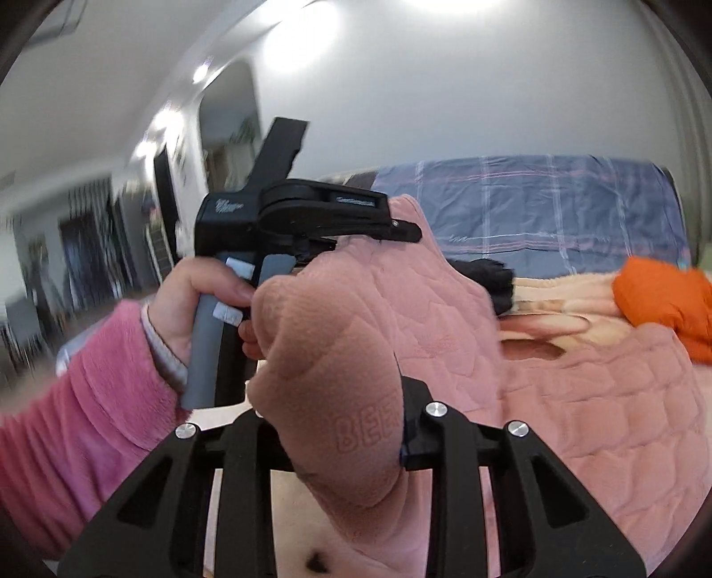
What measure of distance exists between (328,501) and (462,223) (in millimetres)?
1094

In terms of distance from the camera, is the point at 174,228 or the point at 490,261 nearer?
the point at 490,261

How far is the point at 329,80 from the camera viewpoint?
135.0cm

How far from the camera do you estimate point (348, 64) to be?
1250 mm

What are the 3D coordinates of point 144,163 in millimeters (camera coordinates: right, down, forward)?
(-3364, -2039, 3098)

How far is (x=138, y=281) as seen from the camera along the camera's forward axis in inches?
129.29

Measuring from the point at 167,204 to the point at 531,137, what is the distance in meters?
4.046

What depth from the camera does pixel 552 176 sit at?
81.6cm

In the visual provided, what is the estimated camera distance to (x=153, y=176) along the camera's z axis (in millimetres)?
3066

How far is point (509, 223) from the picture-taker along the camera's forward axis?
35.62 inches

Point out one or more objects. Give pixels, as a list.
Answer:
- fuzzy pink sleeve (89,400)

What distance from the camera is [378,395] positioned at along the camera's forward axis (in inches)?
2.69

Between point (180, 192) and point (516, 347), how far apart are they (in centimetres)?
377.3

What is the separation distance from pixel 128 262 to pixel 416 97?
4.474m

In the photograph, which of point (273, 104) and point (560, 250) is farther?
point (273, 104)

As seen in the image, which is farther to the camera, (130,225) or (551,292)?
(130,225)

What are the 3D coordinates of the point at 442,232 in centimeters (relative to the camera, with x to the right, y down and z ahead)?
(36.0, -23.2, 105.0)

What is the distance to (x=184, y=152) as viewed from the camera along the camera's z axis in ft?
8.570
